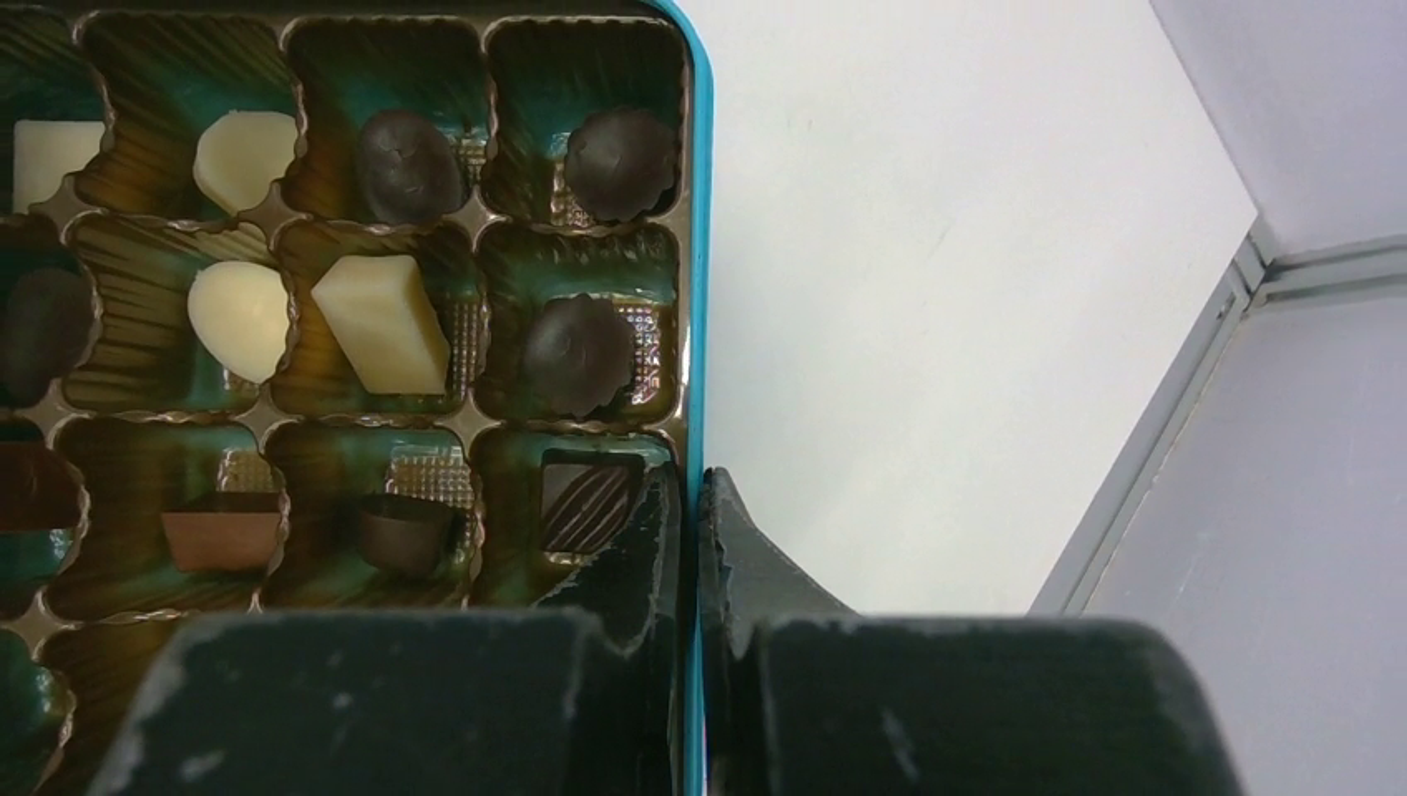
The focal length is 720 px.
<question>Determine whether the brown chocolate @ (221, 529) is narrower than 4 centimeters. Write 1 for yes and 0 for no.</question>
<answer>1</answer>
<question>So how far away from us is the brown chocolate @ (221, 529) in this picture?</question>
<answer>17.4 centimeters.</answer>
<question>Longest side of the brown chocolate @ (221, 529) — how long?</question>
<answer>2.7 centimeters.</answer>
